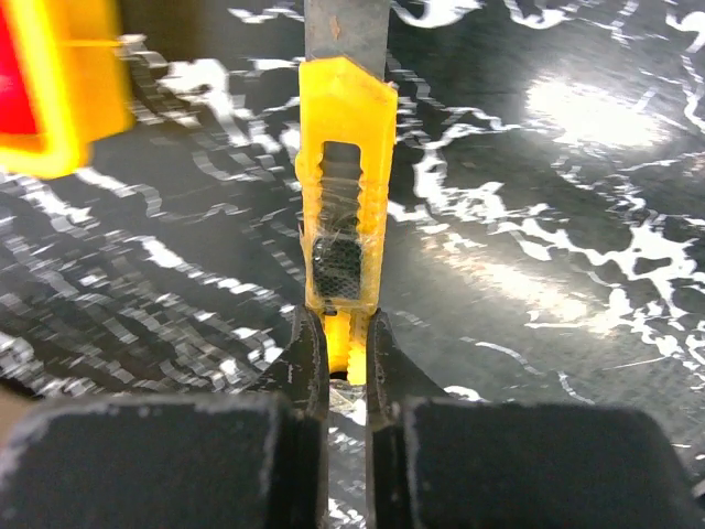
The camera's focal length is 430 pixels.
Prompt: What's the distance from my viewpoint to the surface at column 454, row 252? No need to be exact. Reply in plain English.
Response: 24cm from the camera.

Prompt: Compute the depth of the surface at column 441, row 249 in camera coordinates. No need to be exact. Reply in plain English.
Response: The surface at column 441, row 249 sits about 24cm away.

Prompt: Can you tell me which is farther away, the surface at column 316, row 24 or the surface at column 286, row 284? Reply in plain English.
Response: It's the surface at column 286, row 284.

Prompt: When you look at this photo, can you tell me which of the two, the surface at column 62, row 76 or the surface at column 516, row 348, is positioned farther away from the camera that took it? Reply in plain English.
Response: The surface at column 516, row 348 lies farther out.

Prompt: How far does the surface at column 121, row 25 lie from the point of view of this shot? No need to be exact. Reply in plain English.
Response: Its depth is about 24cm.

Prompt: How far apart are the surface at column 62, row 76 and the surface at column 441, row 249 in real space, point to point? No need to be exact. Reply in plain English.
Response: 21cm

